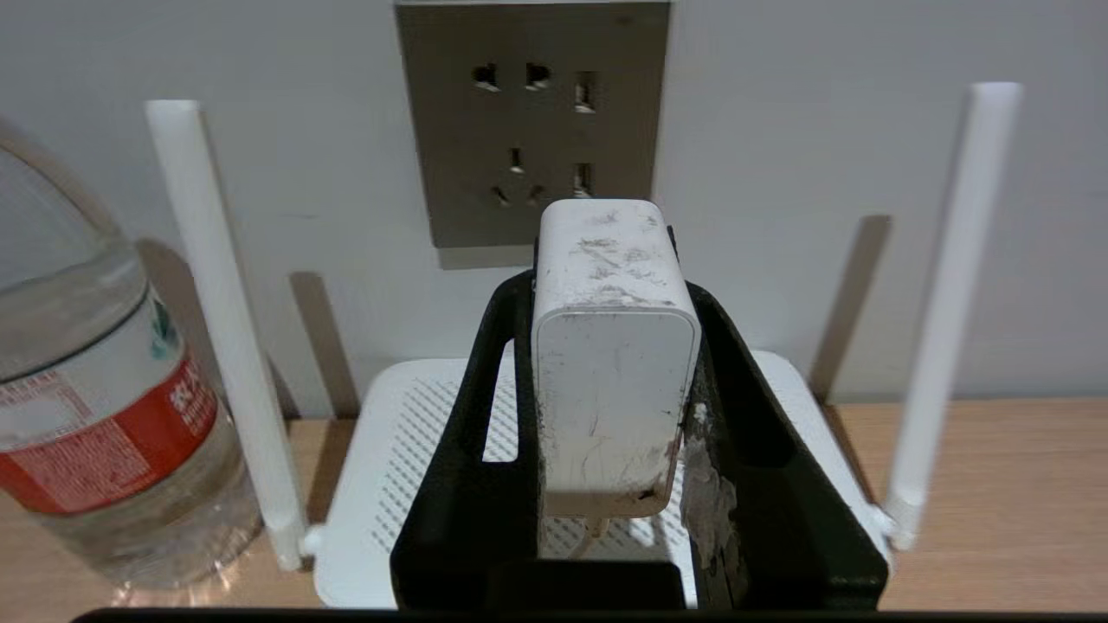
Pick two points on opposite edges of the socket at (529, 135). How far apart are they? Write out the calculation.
Real size: about 8.8 cm
Endpoints: (414, 137), (657, 134)
Size in pixels = sqrt((657 - 414)^2 + (137 - 134)^2) = 243 px
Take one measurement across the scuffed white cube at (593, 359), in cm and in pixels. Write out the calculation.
Real size: about 2.9 cm
Endpoints: (531, 359), (698, 359)
Size in pixels = 698 - 531 = 167 px
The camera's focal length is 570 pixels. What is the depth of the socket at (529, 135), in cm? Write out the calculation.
Distance from the camera = focal length * real size / size in pixels = 570 * 8.8 / 243 = 20.6 cm
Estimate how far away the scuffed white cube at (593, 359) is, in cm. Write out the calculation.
Distance from the camera = focal length * real size / size in pixels = 570 * 2.9 / 167 = 9.9 cm
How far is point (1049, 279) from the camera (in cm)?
26.6
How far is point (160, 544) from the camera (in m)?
0.209
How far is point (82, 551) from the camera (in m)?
0.201
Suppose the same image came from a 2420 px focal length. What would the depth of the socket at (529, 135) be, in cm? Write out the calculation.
Distance from the camera = focal length * real size / size in pixels = 2420 * 8.8 / 243 = 87.6 cm
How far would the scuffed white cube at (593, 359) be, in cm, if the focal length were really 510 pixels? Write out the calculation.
Distance from the camera = focal length * real size / size in pixels = 510 * 2.9 / 167 = 8.9 cm
